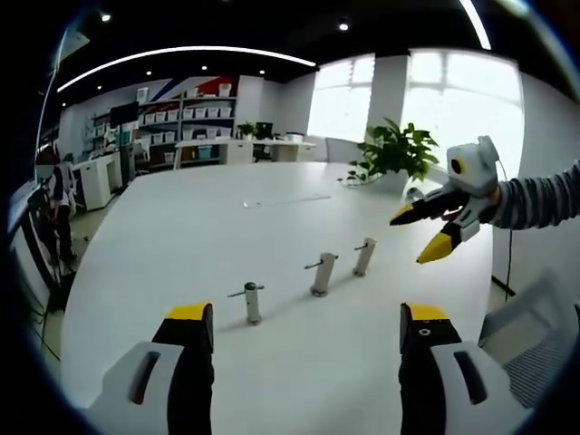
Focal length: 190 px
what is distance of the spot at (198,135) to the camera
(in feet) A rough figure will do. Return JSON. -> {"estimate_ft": 13}
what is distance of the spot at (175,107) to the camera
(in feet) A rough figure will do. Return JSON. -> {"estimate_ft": 12}
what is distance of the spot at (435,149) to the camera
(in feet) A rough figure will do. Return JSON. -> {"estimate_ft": 6}
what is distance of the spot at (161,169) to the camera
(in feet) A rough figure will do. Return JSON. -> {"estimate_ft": 12}
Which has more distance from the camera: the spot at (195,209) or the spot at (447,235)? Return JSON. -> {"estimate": "spot at (195,209)"}
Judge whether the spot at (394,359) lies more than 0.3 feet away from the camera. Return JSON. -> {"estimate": true}
